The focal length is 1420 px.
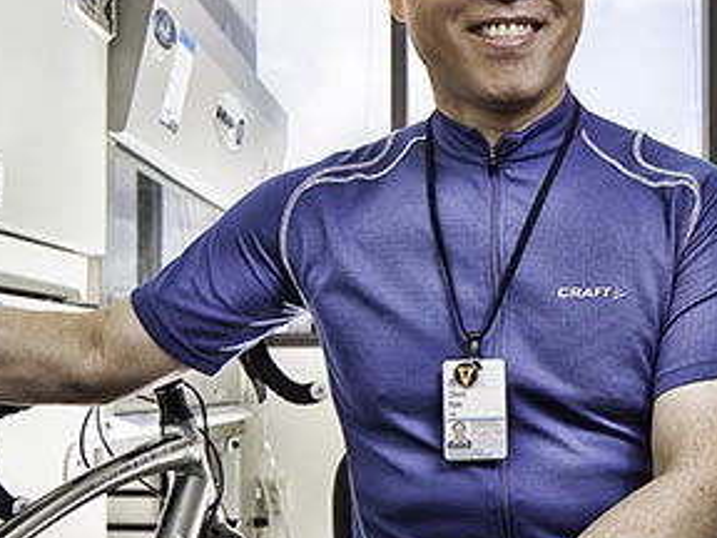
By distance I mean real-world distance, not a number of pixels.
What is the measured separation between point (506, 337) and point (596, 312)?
3.0 inches

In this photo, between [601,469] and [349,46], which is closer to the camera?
[601,469]

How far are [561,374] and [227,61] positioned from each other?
2546 millimetres

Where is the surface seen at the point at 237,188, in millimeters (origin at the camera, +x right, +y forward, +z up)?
(-321, 3994, 217)

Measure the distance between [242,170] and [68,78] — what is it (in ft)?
5.00

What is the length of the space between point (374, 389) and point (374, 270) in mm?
99

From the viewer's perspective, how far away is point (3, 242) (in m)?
2.28

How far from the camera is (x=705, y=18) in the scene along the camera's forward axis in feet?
16.0

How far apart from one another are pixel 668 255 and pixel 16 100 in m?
1.35

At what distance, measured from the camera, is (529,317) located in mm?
1143

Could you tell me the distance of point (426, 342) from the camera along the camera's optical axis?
1.15m

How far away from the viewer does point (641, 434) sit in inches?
44.6

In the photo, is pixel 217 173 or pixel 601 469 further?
pixel 217 173

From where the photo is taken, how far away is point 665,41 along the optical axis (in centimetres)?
500

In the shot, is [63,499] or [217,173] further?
[217,173]

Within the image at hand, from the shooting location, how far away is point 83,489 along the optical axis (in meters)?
1.39

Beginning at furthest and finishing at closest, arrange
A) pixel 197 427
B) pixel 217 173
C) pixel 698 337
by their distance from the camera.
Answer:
pixel 217 173 → pixel 197 427 → pixel 698 337

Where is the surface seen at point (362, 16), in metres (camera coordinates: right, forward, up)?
(0.02, 5.14, 0.89)

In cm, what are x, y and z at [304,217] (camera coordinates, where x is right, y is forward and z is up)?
(-4, 124, 4)

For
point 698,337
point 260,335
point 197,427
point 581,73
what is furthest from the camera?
point 581,73

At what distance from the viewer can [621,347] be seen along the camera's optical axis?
1.13m

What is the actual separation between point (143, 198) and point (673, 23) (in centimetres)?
246

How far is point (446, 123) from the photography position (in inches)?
49.6
